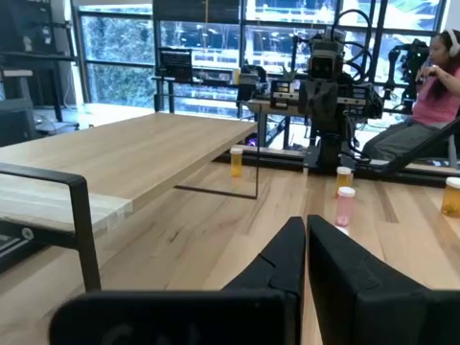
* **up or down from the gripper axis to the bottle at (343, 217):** down
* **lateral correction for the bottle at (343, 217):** 10 cm to the right
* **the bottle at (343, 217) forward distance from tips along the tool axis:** 37 cm
